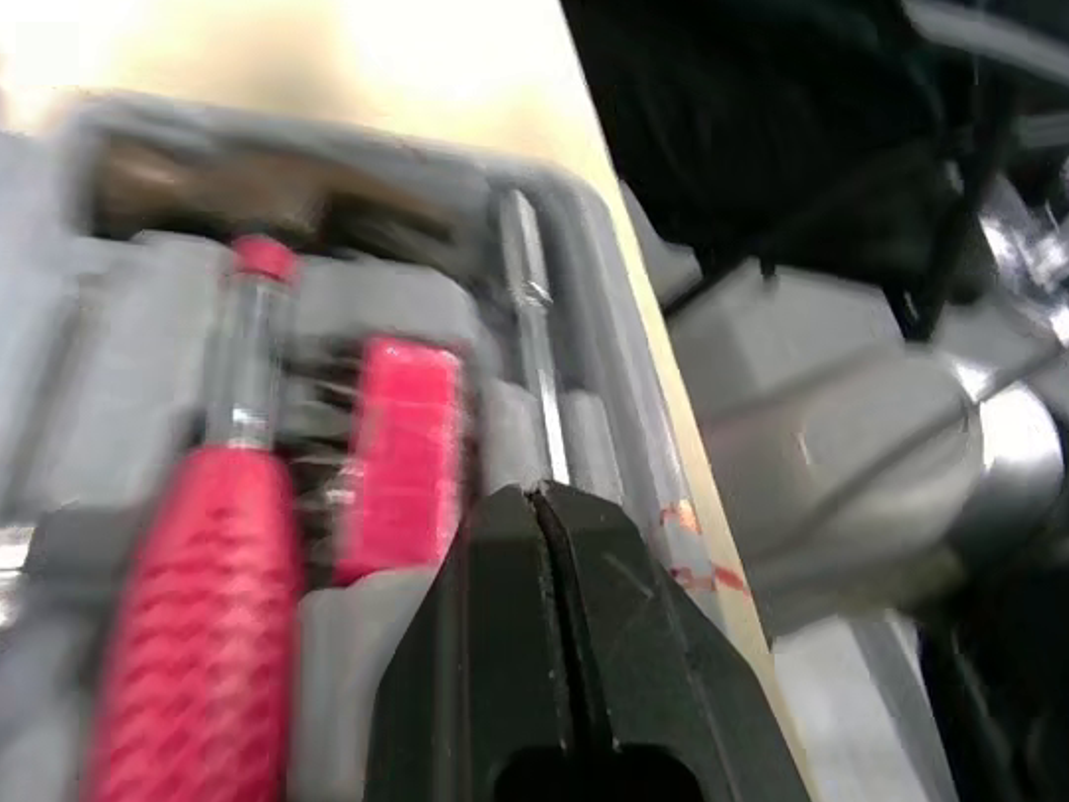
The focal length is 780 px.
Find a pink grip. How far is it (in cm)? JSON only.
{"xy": [188, 763], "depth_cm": 8.8}
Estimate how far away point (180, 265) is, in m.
0.140
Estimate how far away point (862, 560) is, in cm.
26.5
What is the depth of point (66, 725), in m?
0.094
